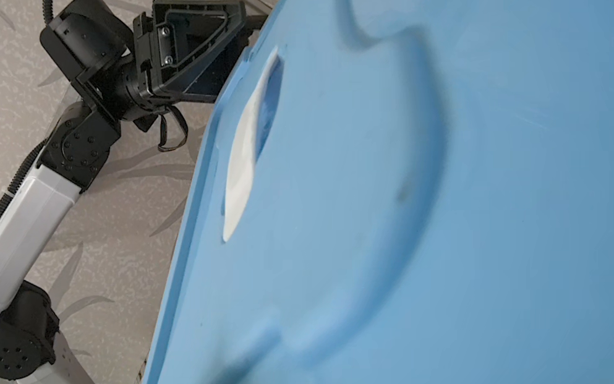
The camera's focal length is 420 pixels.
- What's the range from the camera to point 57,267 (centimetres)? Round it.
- 79cm.
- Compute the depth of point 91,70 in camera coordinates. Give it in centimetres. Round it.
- 34cm.
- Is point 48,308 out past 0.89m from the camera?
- Nope.
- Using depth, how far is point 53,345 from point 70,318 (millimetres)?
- 425mm.
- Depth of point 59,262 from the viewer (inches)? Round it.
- 31in.
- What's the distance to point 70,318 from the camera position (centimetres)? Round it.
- 82cm.
